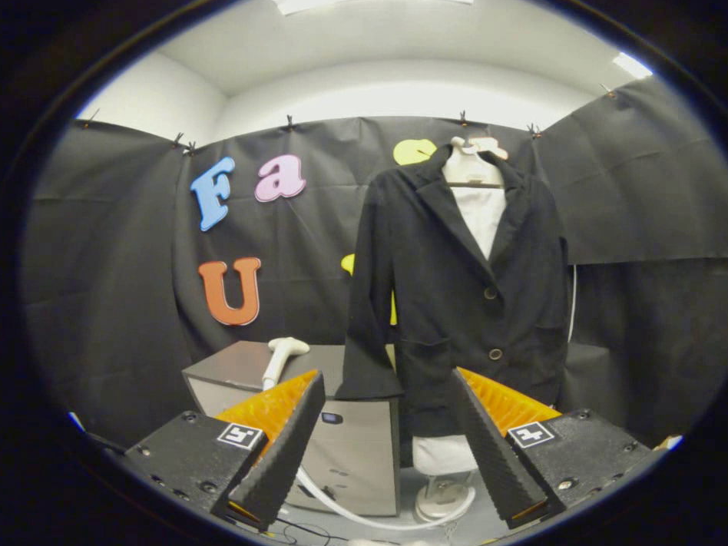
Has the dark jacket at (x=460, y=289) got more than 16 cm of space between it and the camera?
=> yes
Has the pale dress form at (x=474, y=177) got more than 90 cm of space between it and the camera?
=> no
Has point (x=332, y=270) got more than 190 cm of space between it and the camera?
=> no
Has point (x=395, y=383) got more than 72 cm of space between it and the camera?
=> no
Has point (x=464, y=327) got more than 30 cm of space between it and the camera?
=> yes
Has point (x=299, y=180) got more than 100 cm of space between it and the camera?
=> no
